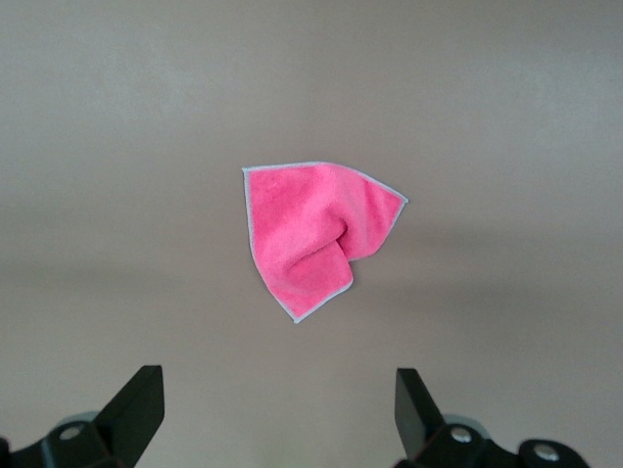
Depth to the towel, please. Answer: 528 mm.
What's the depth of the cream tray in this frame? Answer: Not in view.
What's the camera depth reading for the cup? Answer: Not in this picture.
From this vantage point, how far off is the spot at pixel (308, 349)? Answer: 574 mm.
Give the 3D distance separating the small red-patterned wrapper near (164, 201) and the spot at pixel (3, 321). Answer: No small red-patterned wrapper in this image.
